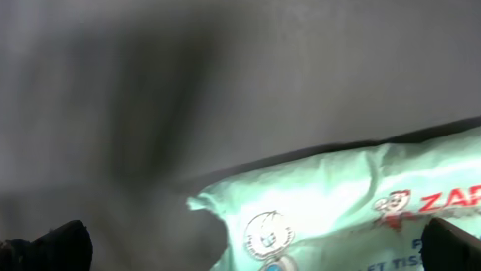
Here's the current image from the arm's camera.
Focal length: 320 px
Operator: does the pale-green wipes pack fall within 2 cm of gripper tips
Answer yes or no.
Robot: No
